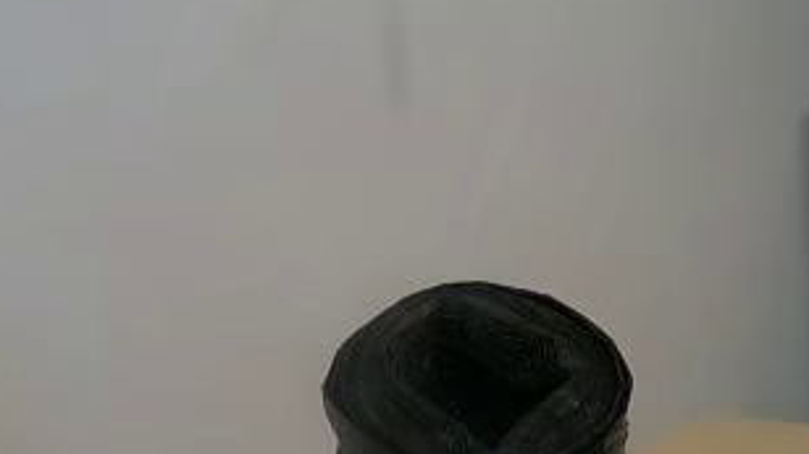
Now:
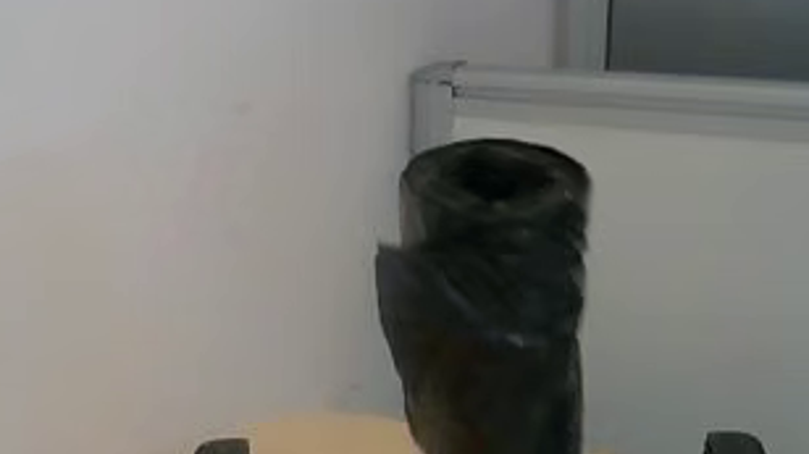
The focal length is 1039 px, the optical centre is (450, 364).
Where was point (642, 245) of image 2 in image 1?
out of view
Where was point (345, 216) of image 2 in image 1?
[755, 250]
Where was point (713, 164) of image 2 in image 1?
out of view
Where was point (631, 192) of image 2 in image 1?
out of view
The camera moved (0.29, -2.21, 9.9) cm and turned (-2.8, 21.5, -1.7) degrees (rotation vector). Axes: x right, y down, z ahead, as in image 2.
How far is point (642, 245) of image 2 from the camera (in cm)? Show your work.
Match in image 1: out of view, so can't triangulate
Depth by eye ≈ 73.1 cm
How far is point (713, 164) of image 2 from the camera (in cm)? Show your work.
Match in image 1: out of view, so can't triangulate
Depth by eye ≈ 68.9 cm
